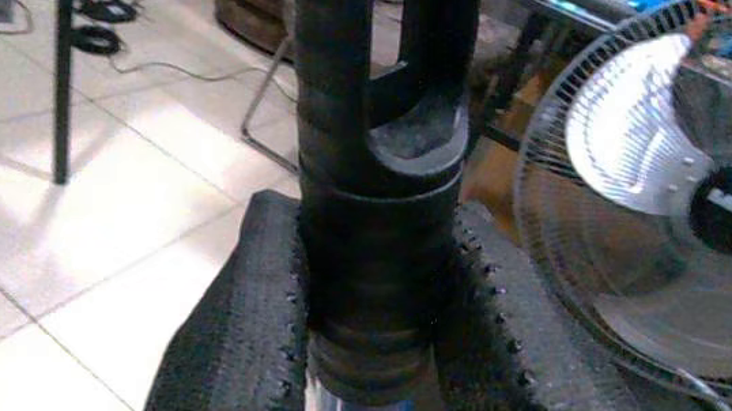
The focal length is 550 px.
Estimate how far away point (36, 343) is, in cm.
83.7
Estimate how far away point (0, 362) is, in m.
0.798
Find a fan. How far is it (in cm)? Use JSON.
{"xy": [641, 176], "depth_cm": 59.5}
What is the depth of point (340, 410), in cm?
9.9
